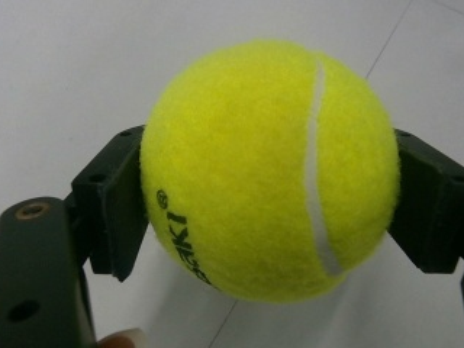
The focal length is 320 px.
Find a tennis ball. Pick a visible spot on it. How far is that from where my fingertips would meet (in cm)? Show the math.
Where the fingertips would meet: pixel (254, 160), depth ≈ 10.8 cm
Tennis ball: pixel (268, 155), depth ≈ 5.0 cm
Ahead = object depth − fingertip depth = 5.0 − 10.8 = -5.8 cm
Right of the fingertips ≈ 0.0 cm
Down from the fingertips ≈ 0.2 cm
Distance = √(ahead² + right² + down²) = √((-5.8)² + 0.0² + 0.2²) = 5.8 cm
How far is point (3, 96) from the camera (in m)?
0.146
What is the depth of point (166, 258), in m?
0.128
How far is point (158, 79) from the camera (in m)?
0.149
